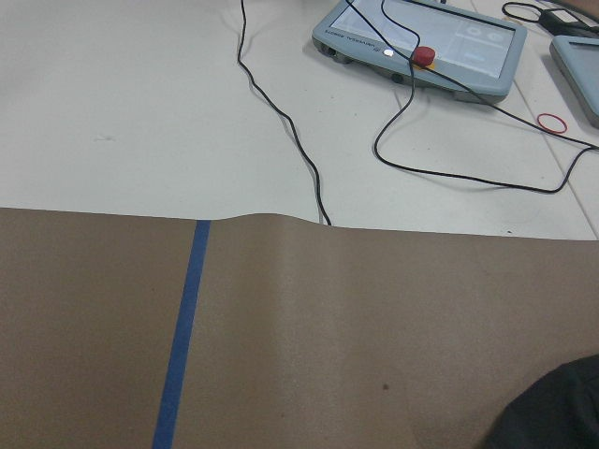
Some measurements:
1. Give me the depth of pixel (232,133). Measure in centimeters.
About 53.9 centimeters
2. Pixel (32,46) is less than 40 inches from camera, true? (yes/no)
Yes
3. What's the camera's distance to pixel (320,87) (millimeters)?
About 616 millimeters
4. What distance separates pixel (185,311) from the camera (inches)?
About 10.6 inches
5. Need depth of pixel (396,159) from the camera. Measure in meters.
About 0.534 meters
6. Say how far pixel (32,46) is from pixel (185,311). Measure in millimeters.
About 566 millimeters
